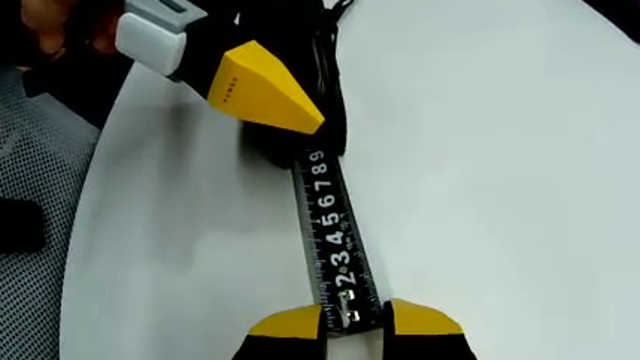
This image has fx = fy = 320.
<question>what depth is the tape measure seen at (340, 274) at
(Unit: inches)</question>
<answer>4.5</answer>
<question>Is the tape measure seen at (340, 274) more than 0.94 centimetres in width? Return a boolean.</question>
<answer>True</answer>
